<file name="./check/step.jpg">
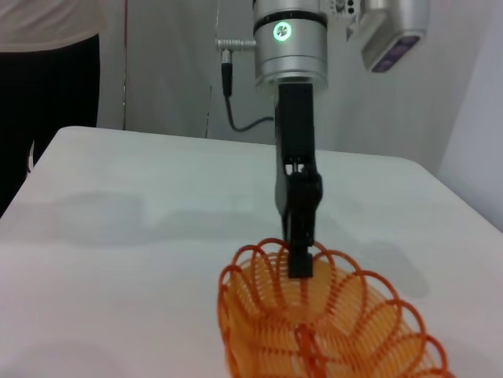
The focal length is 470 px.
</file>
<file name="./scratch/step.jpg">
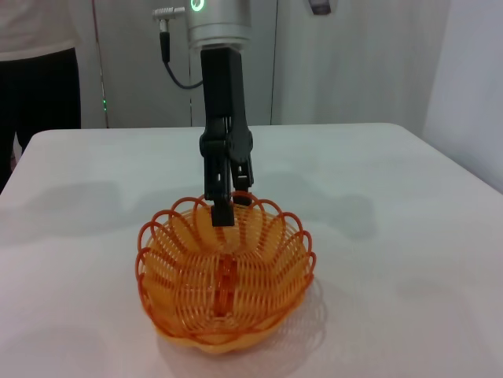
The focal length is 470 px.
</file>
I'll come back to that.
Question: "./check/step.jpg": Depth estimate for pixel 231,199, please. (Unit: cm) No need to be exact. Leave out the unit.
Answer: 58

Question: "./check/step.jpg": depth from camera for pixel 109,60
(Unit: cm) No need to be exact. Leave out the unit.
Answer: 134

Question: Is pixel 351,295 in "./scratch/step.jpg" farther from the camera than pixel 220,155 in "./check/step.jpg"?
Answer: no

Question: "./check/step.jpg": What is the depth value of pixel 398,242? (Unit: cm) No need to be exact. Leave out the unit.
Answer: 55

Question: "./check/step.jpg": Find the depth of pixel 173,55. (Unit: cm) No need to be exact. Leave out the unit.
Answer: 132

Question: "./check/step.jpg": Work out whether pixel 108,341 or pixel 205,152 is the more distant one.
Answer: pixel 205,152

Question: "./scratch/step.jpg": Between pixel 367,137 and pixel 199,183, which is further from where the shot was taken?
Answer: pixel 367,137

